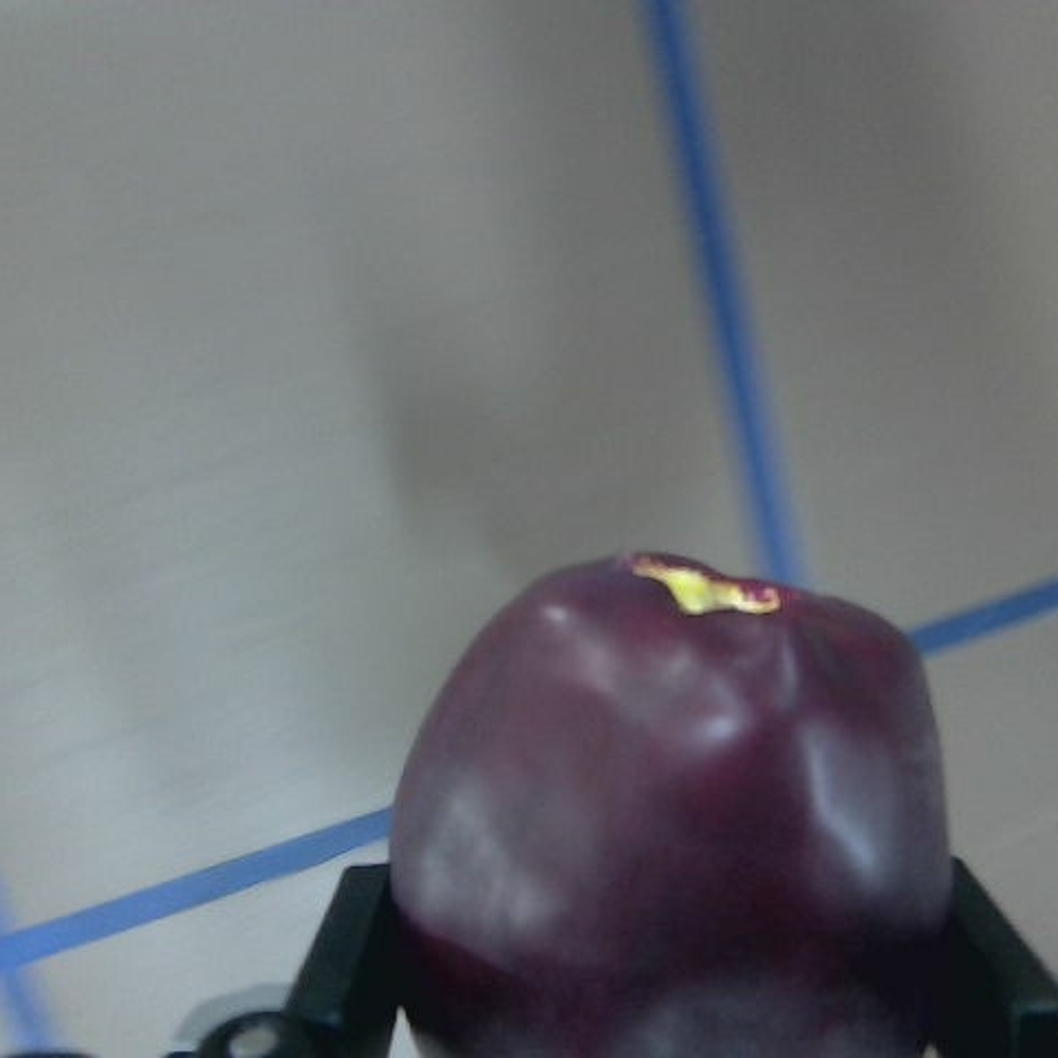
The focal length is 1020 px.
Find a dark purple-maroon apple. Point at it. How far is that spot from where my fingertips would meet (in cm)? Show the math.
Where the fingertips would meet: at (647, 899), depth ≈ 16.0 cm
Dark purple-maroon apple: at (673, 838), depth ≈ 13.8 cm
Forward = object depth − fingertip depth = 13.8 − 16.0 = -2.2 cm
Right of the fingertips ≈ 0.2 cm
Down from the fingertips ≈ -1.6 cm
Straight-line distance = √(forward² + right² + down²) = √((-2.2)² + 0.2² + (-1.6)²) = 2.7 cm
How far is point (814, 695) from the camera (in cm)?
14.0
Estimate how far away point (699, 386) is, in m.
0.287
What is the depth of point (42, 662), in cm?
27.7
